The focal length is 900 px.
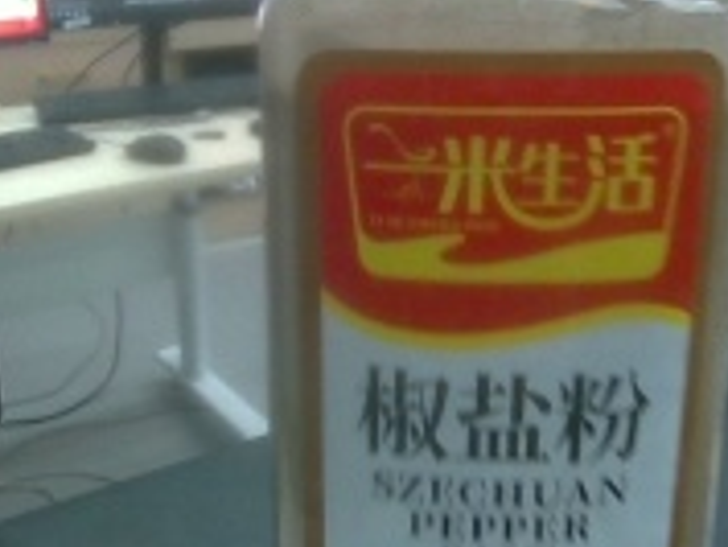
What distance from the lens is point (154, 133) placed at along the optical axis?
1.362m

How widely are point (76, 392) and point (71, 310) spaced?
169mm

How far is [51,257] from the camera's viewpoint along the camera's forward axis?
5.306 feet

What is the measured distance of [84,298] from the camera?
66.13 inches

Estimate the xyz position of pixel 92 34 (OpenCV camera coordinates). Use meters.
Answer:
(-0.498, -0.437, 1.585)

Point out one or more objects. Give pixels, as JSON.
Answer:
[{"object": "label", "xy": [507, 372]}, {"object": "bottle", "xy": [512, 203]}]

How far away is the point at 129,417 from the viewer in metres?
1.738

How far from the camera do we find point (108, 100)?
5.069 ft

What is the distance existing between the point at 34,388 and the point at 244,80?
705 mm

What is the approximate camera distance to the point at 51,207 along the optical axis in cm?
110.8

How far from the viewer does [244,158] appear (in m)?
1.260

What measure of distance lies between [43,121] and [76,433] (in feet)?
1.990

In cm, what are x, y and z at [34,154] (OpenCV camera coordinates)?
(-48.1, -17.4, 127.6)

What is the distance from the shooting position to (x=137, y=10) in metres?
1.468

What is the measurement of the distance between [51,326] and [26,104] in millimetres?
421
